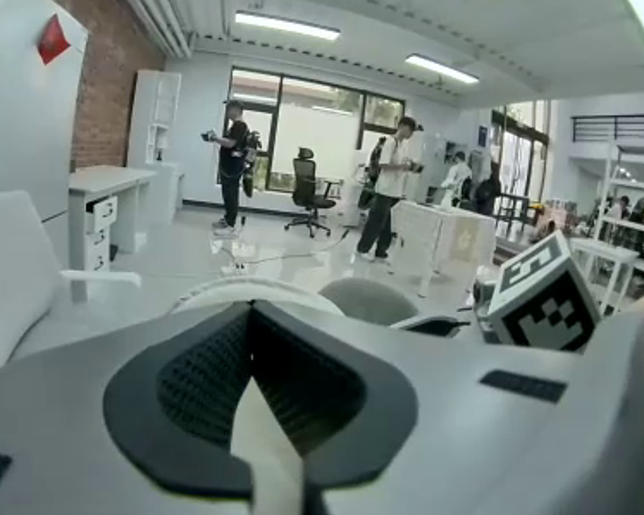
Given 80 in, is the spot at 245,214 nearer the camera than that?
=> no
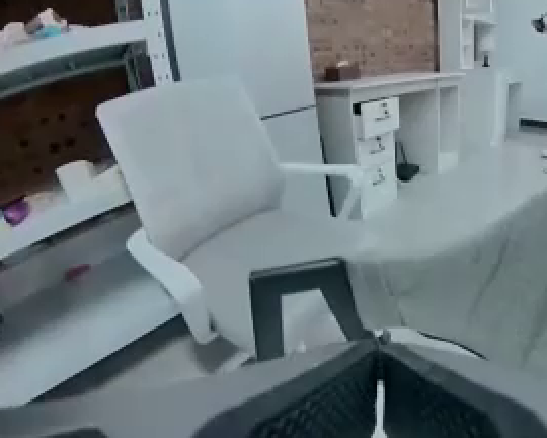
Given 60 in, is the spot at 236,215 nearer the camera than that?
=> yes
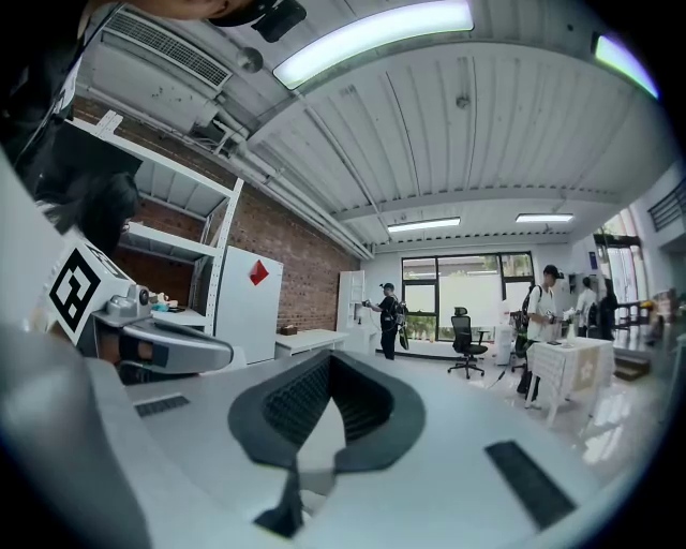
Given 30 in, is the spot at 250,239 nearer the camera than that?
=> no
